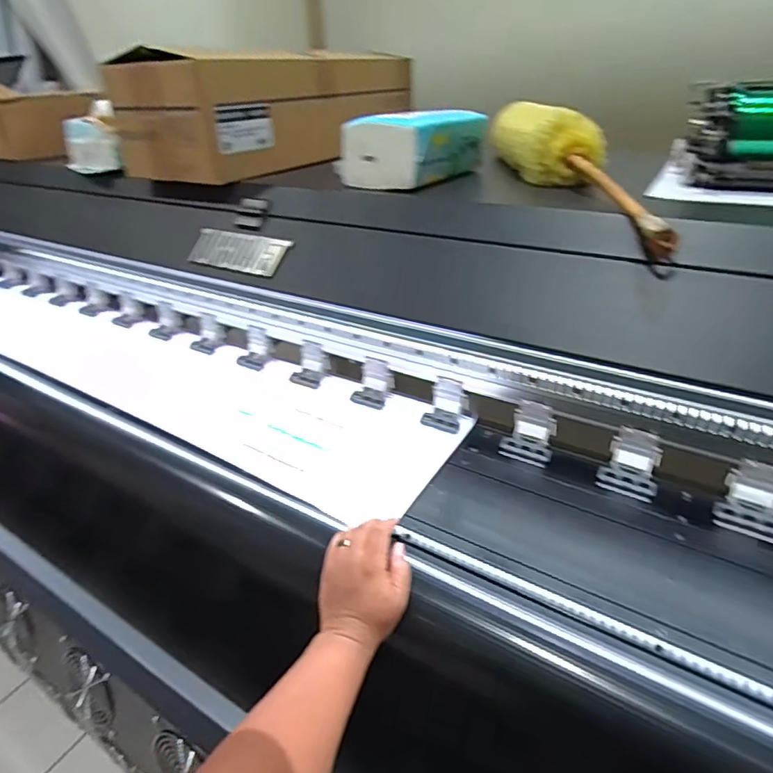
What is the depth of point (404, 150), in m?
0.579
